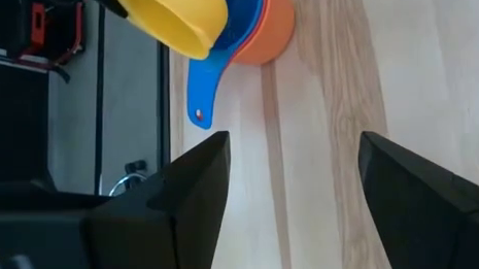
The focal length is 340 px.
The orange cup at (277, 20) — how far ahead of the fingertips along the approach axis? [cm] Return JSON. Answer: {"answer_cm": 17.4}
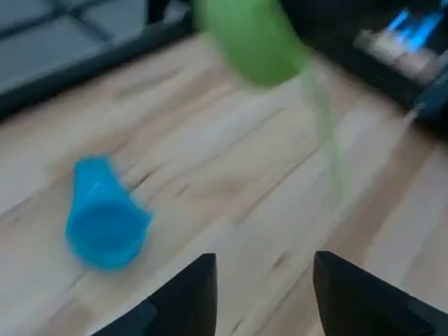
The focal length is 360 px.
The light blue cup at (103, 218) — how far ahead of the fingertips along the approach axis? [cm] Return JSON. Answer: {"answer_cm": 19.0}
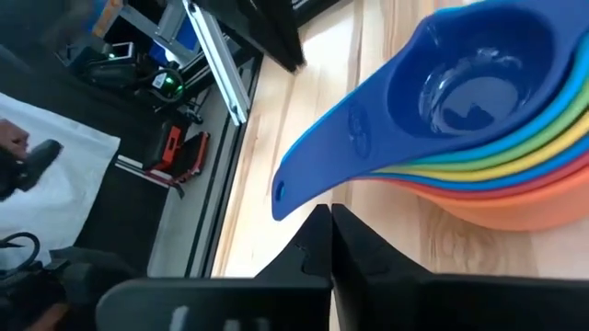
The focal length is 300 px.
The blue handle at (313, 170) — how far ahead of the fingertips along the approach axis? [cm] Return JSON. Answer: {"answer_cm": 3.0}
